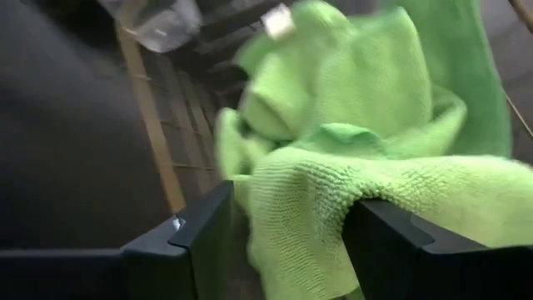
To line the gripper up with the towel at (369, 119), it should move six centimetres to the right and one centimetre up.
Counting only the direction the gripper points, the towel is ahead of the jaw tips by eight centimetres.
